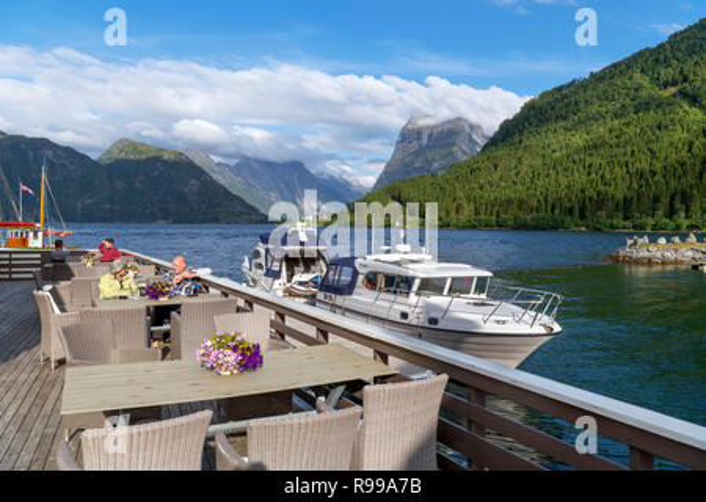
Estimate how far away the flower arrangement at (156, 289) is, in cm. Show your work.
Endpoints: (144, 289), (170, 289)
True size ~ 38.0 cm
Size in the image = 170 - 144 = 26 px
Focal length ~ 530 px
Depth = focal length * true size / size in the image = 530 * 38.0 / 26 = 774.6 cm
